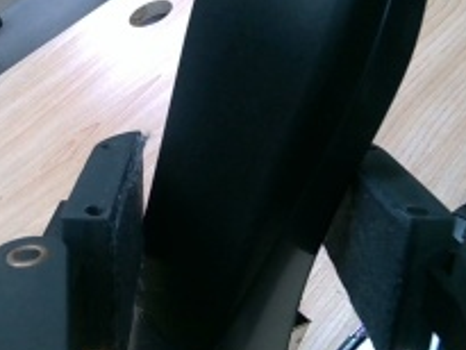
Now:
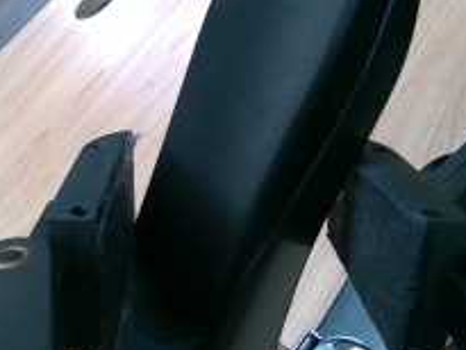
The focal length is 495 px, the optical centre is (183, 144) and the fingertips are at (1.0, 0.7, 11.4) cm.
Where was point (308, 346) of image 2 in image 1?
[353, 343]
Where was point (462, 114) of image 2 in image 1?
out of view
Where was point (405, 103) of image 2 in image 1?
[445, 152]
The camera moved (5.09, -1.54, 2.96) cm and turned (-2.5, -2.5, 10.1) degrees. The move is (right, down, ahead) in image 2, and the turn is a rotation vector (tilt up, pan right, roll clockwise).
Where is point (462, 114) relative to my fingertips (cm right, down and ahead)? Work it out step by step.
Match in image 1: out of view, so can't triangulate
Depth ≈ 23.5 cm
Right of the camera ≈ 13.4 cm
Down from the camera ≈ -1.4 cm
Offset = (right, down, depth) − fingertips = (13.4, -1.4, 23.5) − (1.0, 0.7, 11.4) = (12.4, -2.1, 12.1) cm
Would closing now pinch that exact spot? no
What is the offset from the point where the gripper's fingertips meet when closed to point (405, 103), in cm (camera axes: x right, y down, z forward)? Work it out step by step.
Match in image 1: (445, 152)
Lens distortion: small
With the camera's turn undone = (445, 152) rotated by (2.5, 2.5, -10.1) degrees = (469, 81)
Shift in x = 469 − 405 = 64 px
Pixels from centre = 469 − 183 = 286 px
Depth = (focal length × move right − pixels from centre × move ahead) / shift = (495 × 5.09 − 286 × 2.96) / 64 = (2519.55 − 846.56) / 64 = 1672.99 / 64 = 26.1 cm
Right of the camera = (x − centre x) × depth / focal length = (405 − 183) × 26.1 / 495 = 11.7 cm
Down from the camera = (y − centre y) × depth / focal length = (103 − 144) × 26.1 / 495 = -2.2 cm
Offset = (right, down, depth) − fingertips = (11.7, -2.2, 26.1) − (1.0, 0.7, 11.4) = (10.7, -2.9, 14.7) cm
Would closing now pinch that exact spot? no
